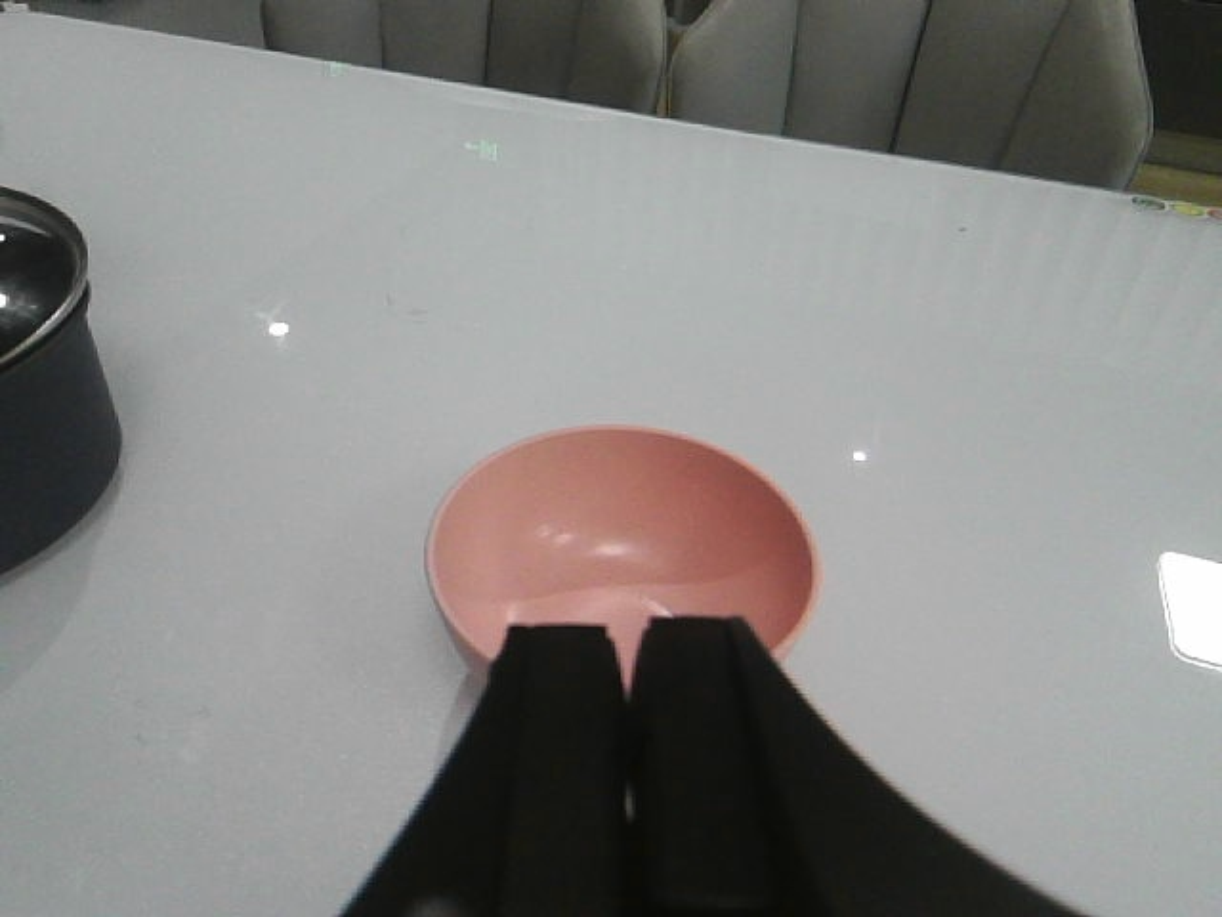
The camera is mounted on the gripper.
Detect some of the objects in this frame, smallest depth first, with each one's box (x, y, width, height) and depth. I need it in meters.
1. black pot: [0, 187, 120, 386], 0.377 m
2. pink bowl: [426, 426, 395, 254], 0.393 m
3. gray chair: [664, 0, 489, 187], 0.953 m
4. gray chair: [262, 0, 404, 113], 1.063 m

